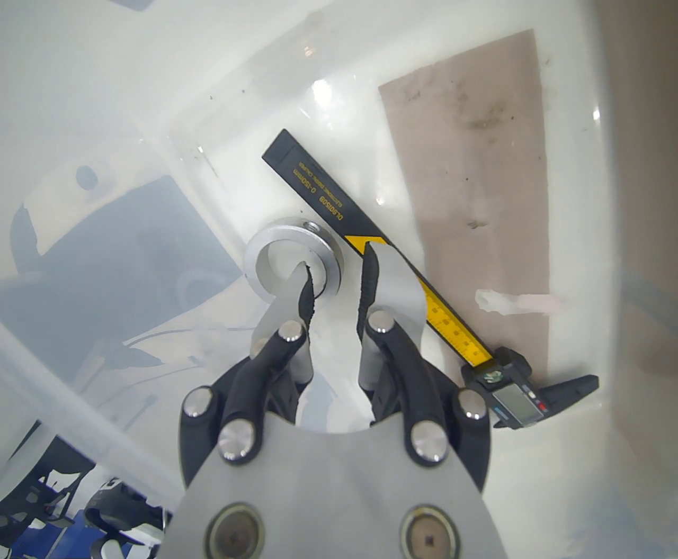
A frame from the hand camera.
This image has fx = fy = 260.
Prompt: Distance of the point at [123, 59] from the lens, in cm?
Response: About 10.0 centimetres

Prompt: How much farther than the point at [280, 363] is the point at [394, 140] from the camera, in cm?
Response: About 2.8 centimetres

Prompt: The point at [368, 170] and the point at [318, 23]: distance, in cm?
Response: About 5.7 centimetres

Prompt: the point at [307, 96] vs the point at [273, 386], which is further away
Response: The point at [307, 96]

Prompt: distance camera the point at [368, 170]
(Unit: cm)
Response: About 11.1 centimetres

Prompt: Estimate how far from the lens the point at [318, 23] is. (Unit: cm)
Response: About 8.9 centimetres

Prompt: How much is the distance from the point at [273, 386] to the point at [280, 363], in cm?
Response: About 0.7 centimetres

